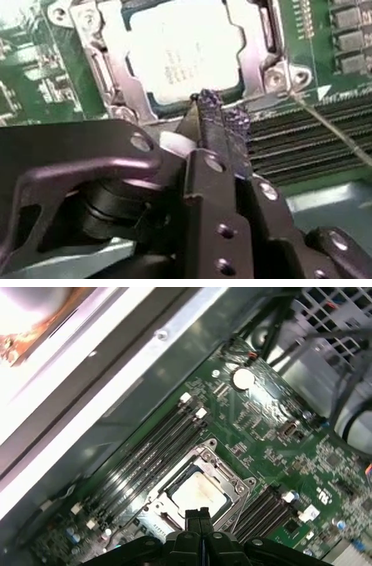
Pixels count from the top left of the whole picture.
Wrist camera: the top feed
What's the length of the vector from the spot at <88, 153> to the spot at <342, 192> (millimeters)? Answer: That's roughly 187 mm.
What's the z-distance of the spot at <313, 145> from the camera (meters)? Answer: Roughly 0.243 m.
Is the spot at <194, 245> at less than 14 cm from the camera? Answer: Yes.
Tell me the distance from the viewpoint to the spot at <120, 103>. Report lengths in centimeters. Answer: Depth: 22.7 cm.
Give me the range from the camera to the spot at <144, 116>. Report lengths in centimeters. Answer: Roughly 22.8 cm.
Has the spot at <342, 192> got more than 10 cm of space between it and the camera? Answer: Yes.
